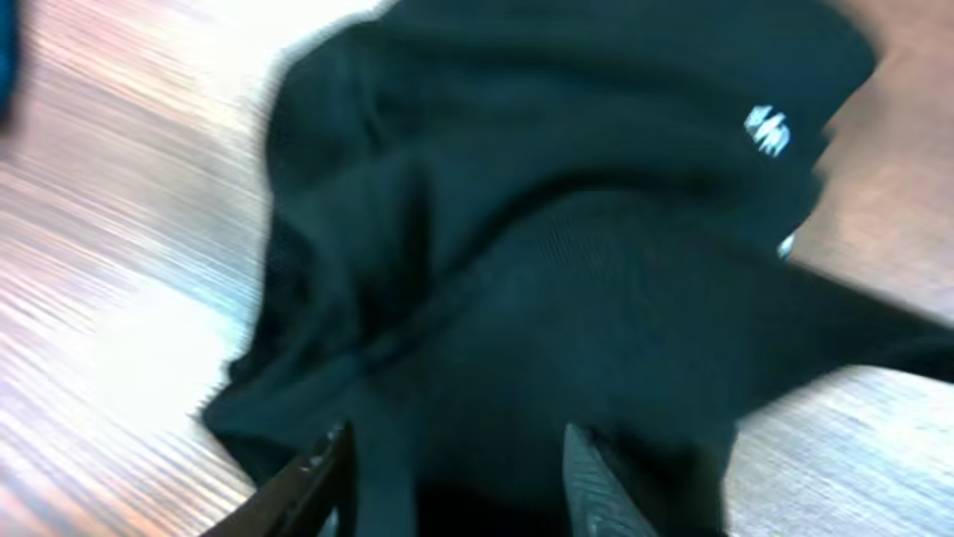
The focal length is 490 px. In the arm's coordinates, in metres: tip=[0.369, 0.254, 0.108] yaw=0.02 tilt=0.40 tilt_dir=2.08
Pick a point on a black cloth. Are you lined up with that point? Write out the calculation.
Black cloth: pixel (538, 209)
Where the gripper would land: (518, 346)
Error right in the picture ≈ 0.007 m
Error up in the picture ≈ 0.048 m
Picture right, in the arm's axes = (cos(yaw), sin(yaw)) = (cos(0.02), sin(0.02)) = (1.000, 0.020)
Picture up, in the arm's axes = (-sin(yaw), cos(yaw)) = (-0.020, 1.000)
Move = error right × picture right + error up × picture up = 0.007 × (1.000, 0.020) + 0.048 × (-0.020, 1.000) = (0.006, 0.048) m
Goal = tip + move = (0.369, 0.254) + (0.006, 0.048) = (0.375, 0.302) m
Length of the move = √(0.006² + 0.048²) = 0.048 m
Lined up (within 0.02 m)? 0.048 ≥ 0.02, so no
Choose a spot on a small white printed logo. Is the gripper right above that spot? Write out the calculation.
Small white printed logo: pixel (766, 129)
Where the gripper would land: (518, 346)
Error right in the picture ≈ 0.073 m
Error up in the picture ≈ 0.072 m
Picture right, in the arm's axes = (cos(yaw), sin(yaw)) = (cos(0.02), sin(0.02)) = (1.000, 0.020)
Picture up, in the arm's axes = (-sin(yaw), cos(yaw)) = (-0.020, 1.000)
Move = error right × picture right + error up × picture up = 0.073 × (1.000, 0.020) + 0.072 × (-0.020, 1.000) = (0.072, 0.073) m
Goal = tip + move = (0.369, 0.254) + (0.072, 0.073) = (0.441, 0.327) m
Length of the move = √(0.072² + 0.073²) = 0.103 m
Lined up (within 0.02 m)? 0.103 ≥ 0.02, so no
